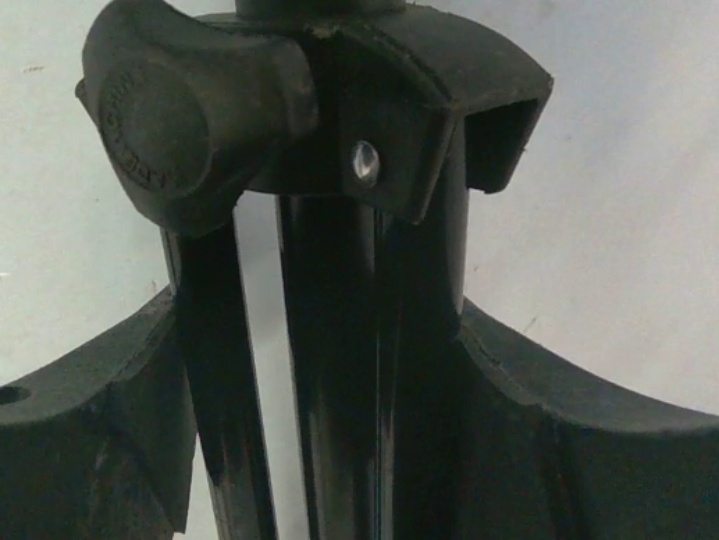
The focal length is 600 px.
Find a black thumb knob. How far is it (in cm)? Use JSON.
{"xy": [196, 93], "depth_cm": 6.9}
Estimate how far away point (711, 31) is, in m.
0.257
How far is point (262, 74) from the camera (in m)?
0.073
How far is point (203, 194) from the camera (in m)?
0.075
